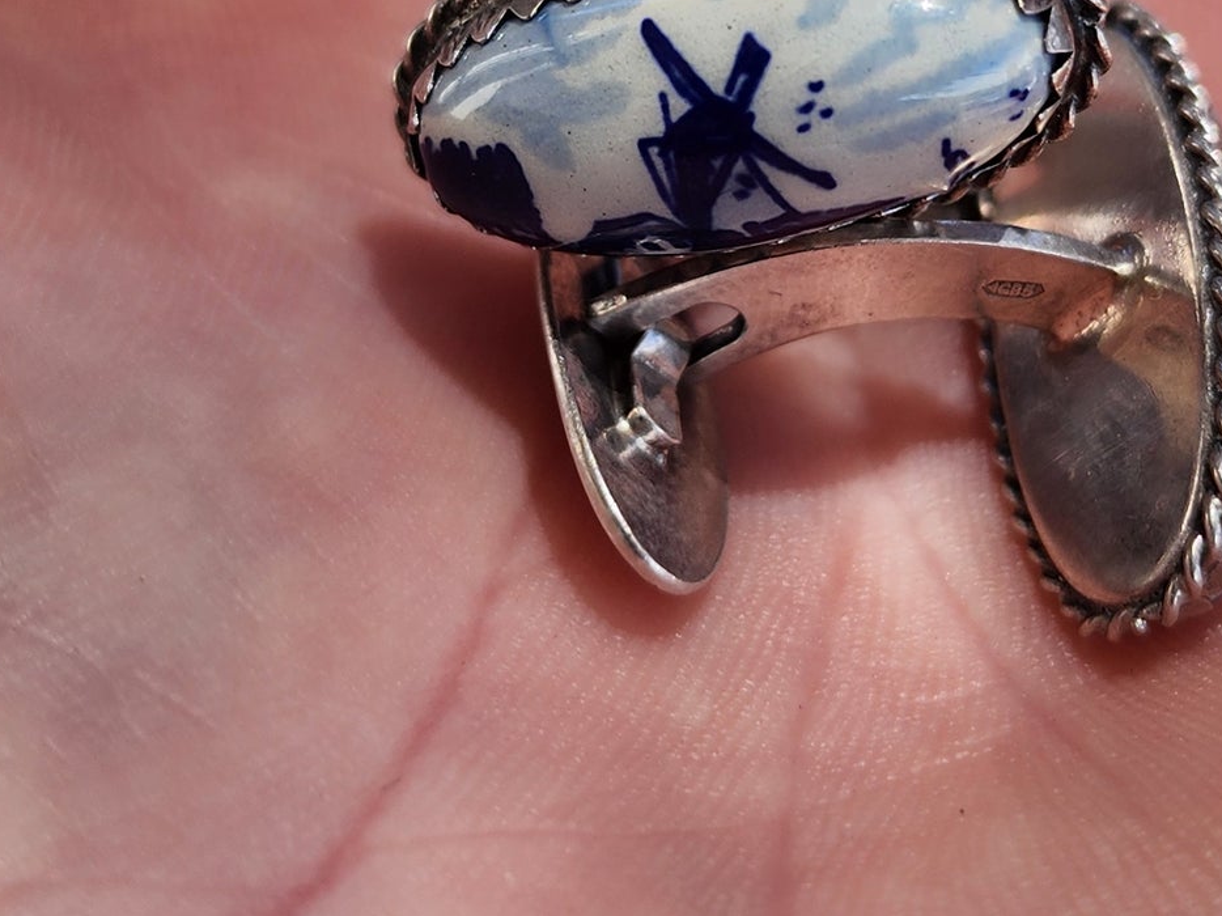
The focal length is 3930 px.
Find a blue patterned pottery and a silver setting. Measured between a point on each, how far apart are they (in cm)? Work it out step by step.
Blue patterned pottery: pixel (746, 88), depth ≈ 10.6 cm
Silver setting: pixel (981, 250), depth ≈ 11.2 cm
Offset in the image plane ≈ 0.8 cm
Depth offset = 11.2 - 10.6 = 0.6 cm
Distance = sqrt(offset in the image plane^2 + depth offset^2) = sqrt(0.8^2 + 0.6^2) = 1.0 cm
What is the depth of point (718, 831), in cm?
10.0
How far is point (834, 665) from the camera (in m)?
0.106
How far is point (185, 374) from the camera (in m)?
0.105
